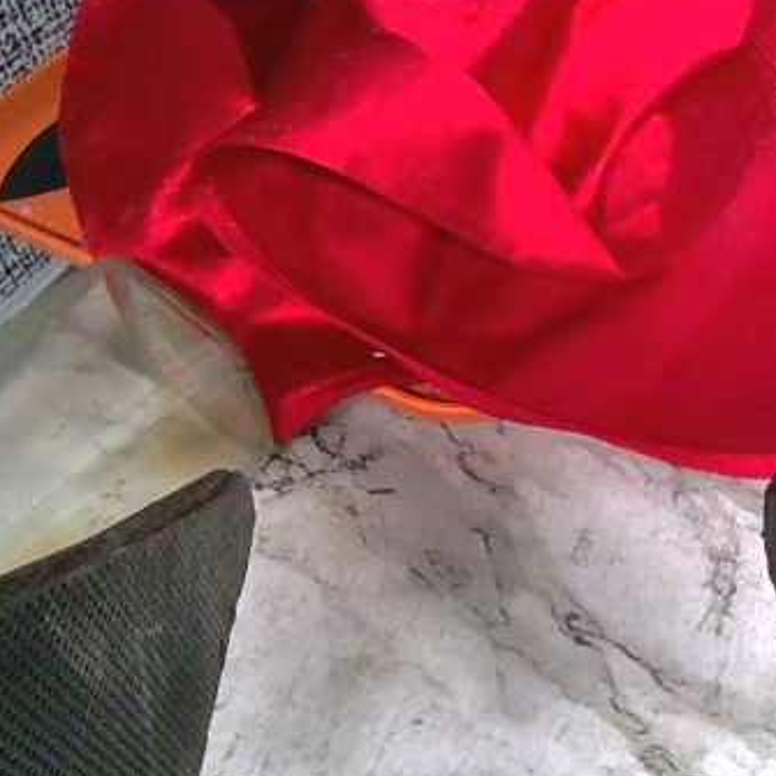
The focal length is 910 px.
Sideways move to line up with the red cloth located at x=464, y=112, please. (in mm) left 6 mm
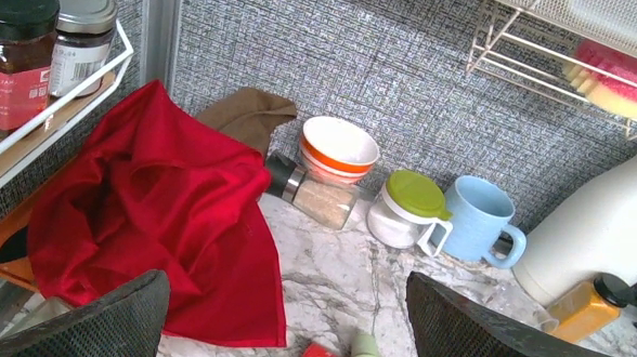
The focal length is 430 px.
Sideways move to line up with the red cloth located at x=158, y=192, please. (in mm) left 135 mm
